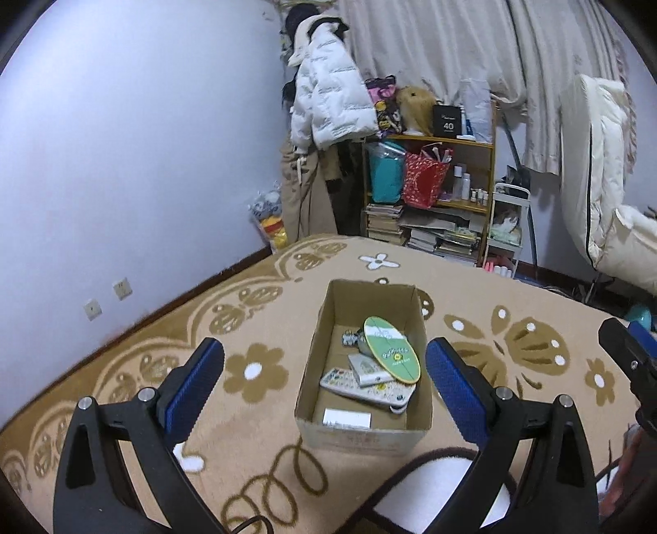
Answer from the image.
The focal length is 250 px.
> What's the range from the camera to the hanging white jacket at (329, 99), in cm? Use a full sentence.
The distance from the camera to the hanging white jacket at (329, 99) is 88.1 centimetres.
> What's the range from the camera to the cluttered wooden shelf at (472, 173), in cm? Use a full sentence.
The distance from the camera to the cluttered wooden shelf at (472, 173) is 111.4 centimetres.
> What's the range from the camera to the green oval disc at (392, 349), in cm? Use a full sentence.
The distance from the camera to the green oval disc at (392, 349) is 32.9 centimetres.
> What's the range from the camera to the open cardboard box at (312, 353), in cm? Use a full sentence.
The distance from the camera to the open cardboard box at (312, 353) is 30.1 centimetres.
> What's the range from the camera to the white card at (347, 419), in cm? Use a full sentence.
The distance from the camera to the white card at (347, 419) is 28.5 centimetres.
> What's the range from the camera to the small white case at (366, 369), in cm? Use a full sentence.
The distance from the camera to the small white case at (366, 369) is 31.9 centimetres.
